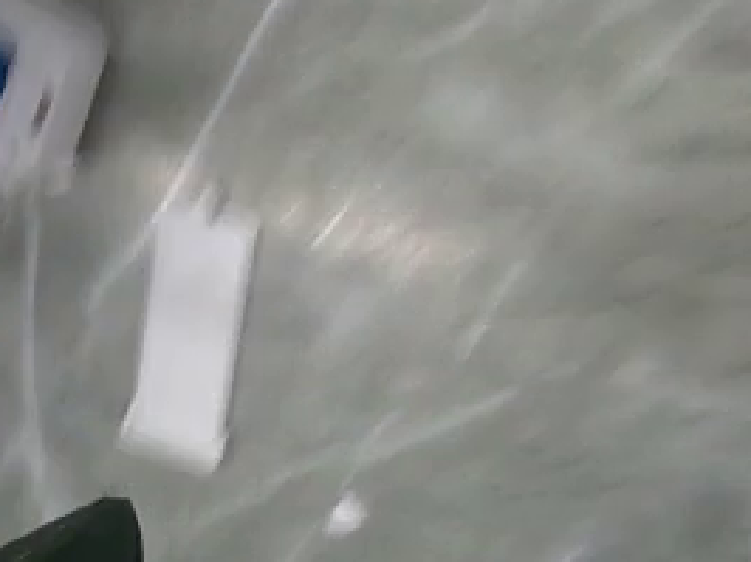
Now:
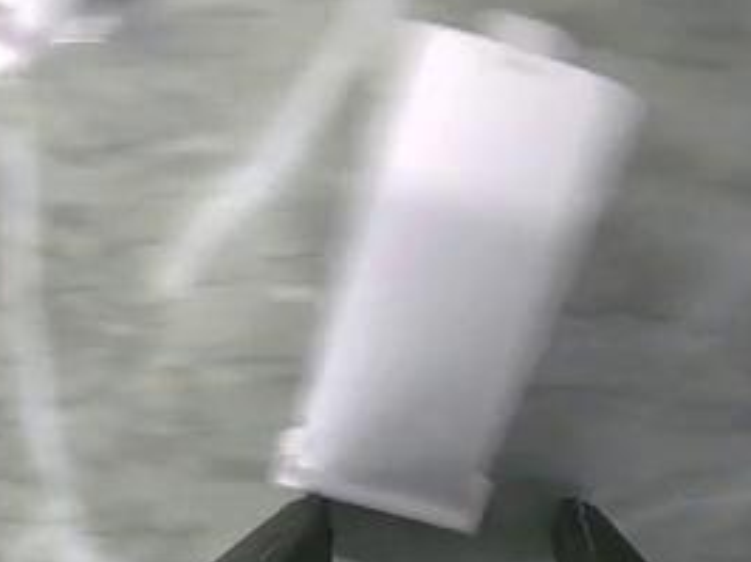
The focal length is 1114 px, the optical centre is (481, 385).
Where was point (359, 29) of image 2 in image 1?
[172, 188]
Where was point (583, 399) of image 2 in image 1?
[278, 386]
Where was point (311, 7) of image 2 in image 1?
[153, 177]
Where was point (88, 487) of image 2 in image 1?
[44, 419]
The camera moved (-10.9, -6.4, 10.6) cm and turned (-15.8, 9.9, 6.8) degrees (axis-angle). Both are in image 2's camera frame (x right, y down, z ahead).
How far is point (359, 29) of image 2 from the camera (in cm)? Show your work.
Same point in image 1: (172, 188)
Lens distortion: small
Corrected for the turn = (172, 188) rotated by (15.8, -9.9, -6.8) degrees = (-135, -123)
Shift in x = -135 - 359 = -494 px
Pixels from centre = -135 - 481 = -616 px
Depth = (focal length · move right - pixels from centre · move ahead) / shift = (1114 · (-10.9) - (-616) · 10.6) / (-494) = (-12142.6 - (-6529.6)) / (-494) = -5613 / (-494) = 11.4 cm
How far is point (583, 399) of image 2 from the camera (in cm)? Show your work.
Same point in image 1: (278, 386)
Lens distortion: small
Corrected for the turn = (278, 386) rotated by (15.8, -9.9, -6.8) degrees = (41, 102)
Shift in x = 41 - 583 = -542 px
Pixels from centre = 41 - 481 = -440 px
Depth = (focal length · move right - pixels from centre · move ahead) / shift = (1114 · (-10.9) - (-440) · 10.6) / (-542) = (-12142.6 - (-4664)) / (-542) = -7478.6 / (-542) = 13.8 cm
